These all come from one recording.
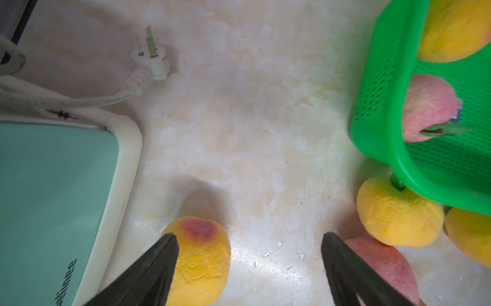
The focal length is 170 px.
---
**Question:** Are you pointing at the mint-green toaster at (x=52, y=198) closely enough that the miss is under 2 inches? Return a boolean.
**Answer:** false

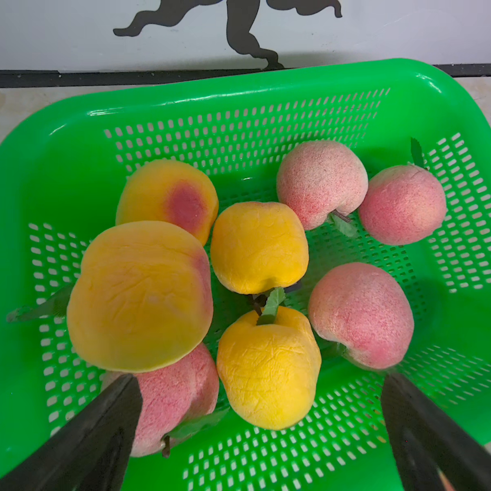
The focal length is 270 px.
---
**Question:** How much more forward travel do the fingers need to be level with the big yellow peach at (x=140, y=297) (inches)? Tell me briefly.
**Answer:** 1.4 inches more.

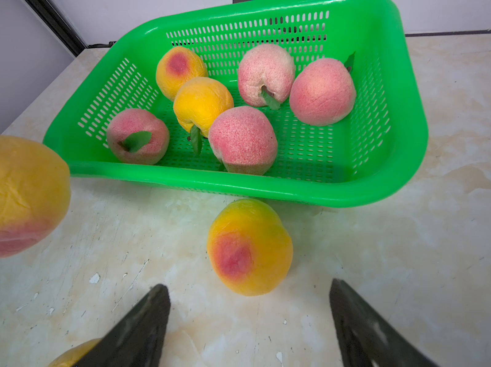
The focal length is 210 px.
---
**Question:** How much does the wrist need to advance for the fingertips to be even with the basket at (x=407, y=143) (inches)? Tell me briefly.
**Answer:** 3.1 inches in the pointing direction.

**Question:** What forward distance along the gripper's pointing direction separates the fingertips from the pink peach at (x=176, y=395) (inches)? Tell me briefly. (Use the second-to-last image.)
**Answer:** 1.6 inches along the approach axis.

